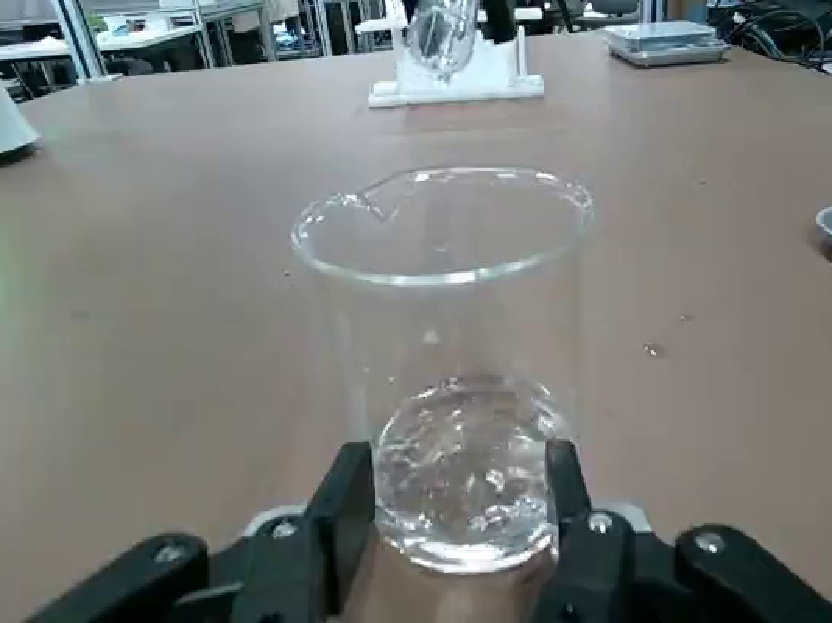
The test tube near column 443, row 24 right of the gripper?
No.
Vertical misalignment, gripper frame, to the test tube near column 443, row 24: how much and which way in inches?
I'd say 5.8 inches up.
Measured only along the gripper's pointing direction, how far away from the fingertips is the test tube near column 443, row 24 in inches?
The test tube near column 443, row 24 is 6.1 inches ahead.
